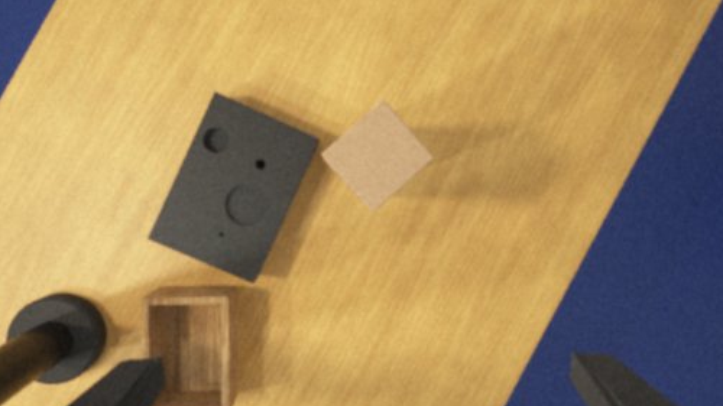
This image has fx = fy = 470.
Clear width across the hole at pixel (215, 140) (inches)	1
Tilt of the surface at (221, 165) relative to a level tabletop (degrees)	0
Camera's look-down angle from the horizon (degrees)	85
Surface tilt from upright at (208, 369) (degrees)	90
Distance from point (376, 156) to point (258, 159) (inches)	8
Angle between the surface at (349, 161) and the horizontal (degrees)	0
